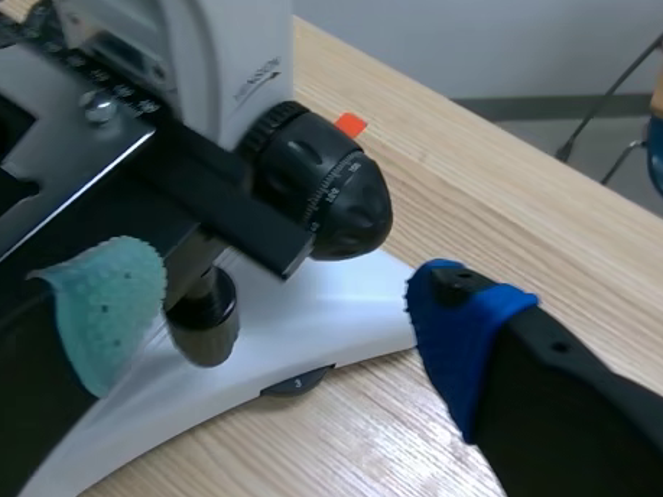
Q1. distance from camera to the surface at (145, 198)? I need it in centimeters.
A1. The surface at (145, 198) sits about 15.6 cm away.

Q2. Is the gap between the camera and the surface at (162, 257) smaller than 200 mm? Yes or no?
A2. Yes

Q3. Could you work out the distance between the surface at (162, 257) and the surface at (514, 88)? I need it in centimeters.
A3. Straight line: 145.4 cm.

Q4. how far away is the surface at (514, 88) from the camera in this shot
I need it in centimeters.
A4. Maybe 144.7 cm.

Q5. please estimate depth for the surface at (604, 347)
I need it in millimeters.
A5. 356 mm or so.

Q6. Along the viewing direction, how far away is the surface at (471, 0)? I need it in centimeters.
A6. The surface at (471, 0) sits about 119.4 cm away.

